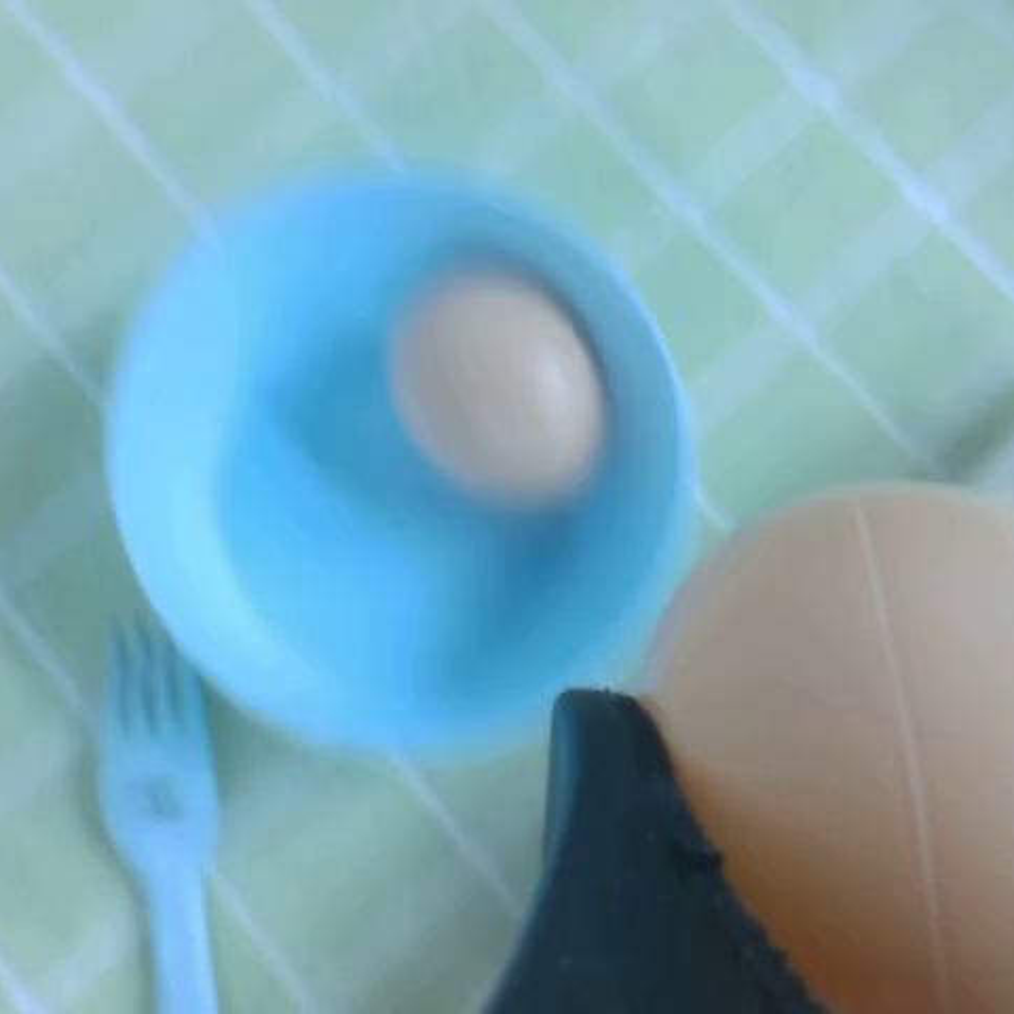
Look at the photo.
Q1. Ignore everything else; how wide is the light-blue bowl? Give it in cm. Just the number.
A1. 12.2

Q2. i need the depth for the egg @ (497, 381)
Give it in cm. Just the number.
A2. 27.6

Q3. Quick one: is the egg @ (497, 381) under 12 cm wide? (Y/N)
A3. Y

Q4. How far off is the egg @ (497, 381) from the light-blue bowl @ (370, 607)? Give it in cm. Just the number.
A4. 6.5

